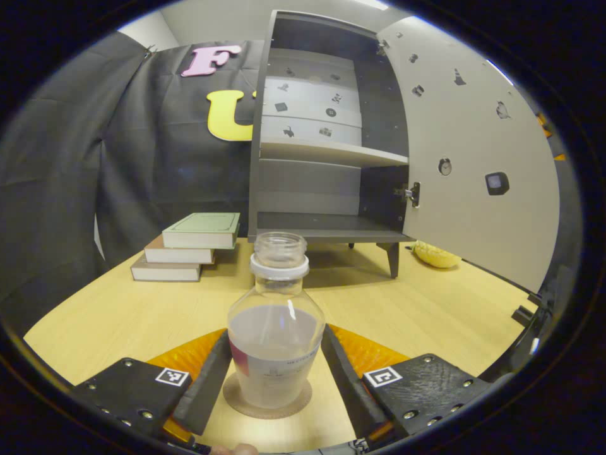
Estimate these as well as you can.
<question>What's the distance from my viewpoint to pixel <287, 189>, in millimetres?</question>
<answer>I'd say 637 millimetres.</answer>
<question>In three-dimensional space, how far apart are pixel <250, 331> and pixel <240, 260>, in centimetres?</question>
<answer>Approximately 51.0 centimetres.</answer>
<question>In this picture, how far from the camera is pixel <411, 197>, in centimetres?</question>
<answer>42.0 centimetres.</answer>
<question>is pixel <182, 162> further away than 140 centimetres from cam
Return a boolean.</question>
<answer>False</answer>
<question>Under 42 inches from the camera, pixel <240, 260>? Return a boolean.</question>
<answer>True</answer>
